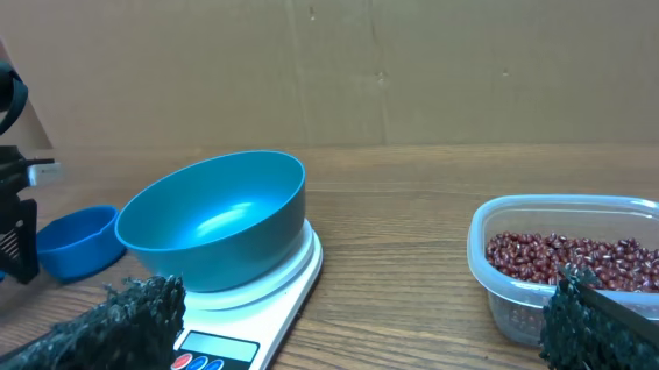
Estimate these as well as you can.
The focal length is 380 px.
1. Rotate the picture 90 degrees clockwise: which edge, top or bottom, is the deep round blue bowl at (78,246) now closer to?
top
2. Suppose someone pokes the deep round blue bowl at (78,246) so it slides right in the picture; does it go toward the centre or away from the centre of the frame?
toward the centre
